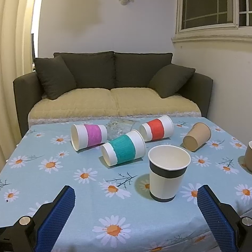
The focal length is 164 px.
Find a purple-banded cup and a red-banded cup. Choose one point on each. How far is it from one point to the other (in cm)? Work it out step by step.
Purple-banded cup: pixel (89, 137), depth ~ 41.4 cm
Red-banded cup: pixel (157, 132), depth ~ 48.0 cm
Difference in the image plane ~ 18.5 cm
Depth difference = 48.0 - 41.4 = 6.6 cm
Distance = sqrt(difference in the image plane**2 + depth difference**2) = sqrt(18.5**2 + 6.6**2) = 19.6 cm
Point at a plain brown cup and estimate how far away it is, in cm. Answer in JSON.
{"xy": [197, 140], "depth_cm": 43.9}
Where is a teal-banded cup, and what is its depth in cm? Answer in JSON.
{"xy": [123, 150], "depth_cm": 36.4}
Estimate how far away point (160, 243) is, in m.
0.242
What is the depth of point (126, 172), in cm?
36.9
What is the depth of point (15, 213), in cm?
22.2
